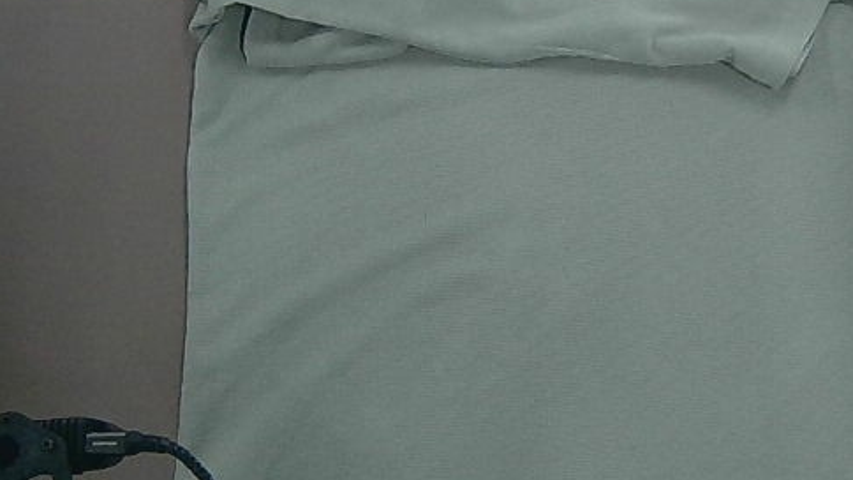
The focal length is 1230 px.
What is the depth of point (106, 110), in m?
0.86
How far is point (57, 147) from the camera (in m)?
0.85
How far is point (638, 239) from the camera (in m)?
0.83
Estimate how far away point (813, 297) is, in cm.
81.8
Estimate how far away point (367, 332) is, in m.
0.80
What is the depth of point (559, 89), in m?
0.86
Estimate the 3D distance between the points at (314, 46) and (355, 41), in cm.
2.9
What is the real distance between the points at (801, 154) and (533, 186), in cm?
18.6
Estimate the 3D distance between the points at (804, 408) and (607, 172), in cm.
20.3
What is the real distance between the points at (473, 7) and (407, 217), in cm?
15.7
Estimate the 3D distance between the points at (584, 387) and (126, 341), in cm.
29.9
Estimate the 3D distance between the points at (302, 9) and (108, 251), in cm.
20.8
